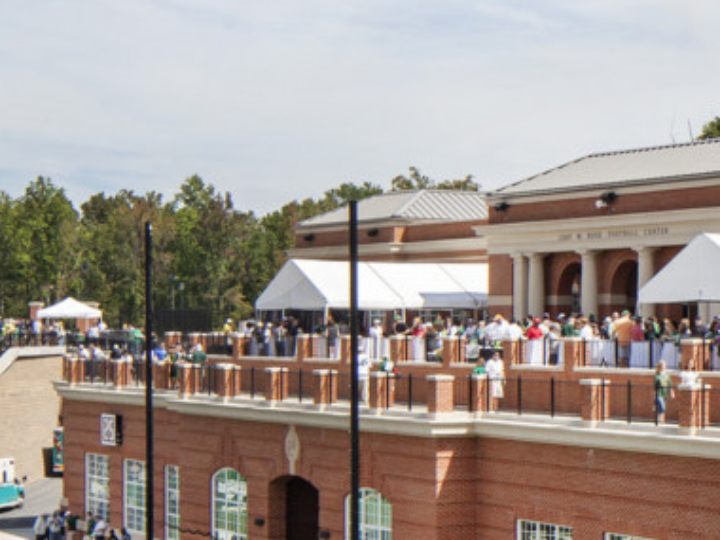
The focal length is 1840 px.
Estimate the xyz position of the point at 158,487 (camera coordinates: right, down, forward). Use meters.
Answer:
(-5.13, 5.73, 50.59)

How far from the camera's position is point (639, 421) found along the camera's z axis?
31.4 m

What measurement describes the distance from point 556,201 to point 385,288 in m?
6.00

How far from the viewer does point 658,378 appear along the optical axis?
3075 cm

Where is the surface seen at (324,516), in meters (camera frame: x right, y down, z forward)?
(-0.68, 5.30, 40.67)

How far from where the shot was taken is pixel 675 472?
98.6ft

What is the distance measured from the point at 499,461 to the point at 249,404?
395 inches

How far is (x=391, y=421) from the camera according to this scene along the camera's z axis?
37.1 meters

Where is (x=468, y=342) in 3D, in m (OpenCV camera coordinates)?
(2.23, 1.46, 37.80)

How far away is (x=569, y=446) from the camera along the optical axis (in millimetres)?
32930

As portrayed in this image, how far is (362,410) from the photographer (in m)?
38.6

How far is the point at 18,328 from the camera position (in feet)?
260

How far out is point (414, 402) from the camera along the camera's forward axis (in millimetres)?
37551

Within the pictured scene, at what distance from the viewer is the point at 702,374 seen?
29.5m

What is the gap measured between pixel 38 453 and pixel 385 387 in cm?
3640
